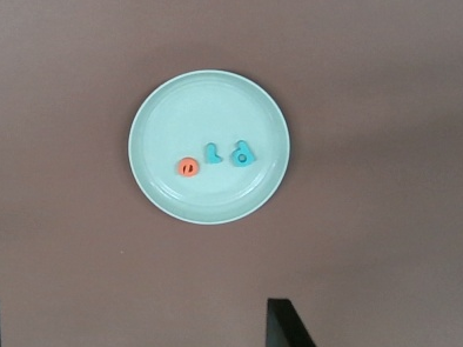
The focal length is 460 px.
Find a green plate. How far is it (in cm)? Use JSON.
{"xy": [215, 118], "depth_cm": 57.2}
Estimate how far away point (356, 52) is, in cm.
54.3
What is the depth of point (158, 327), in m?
0.67
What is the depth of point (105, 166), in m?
0.61
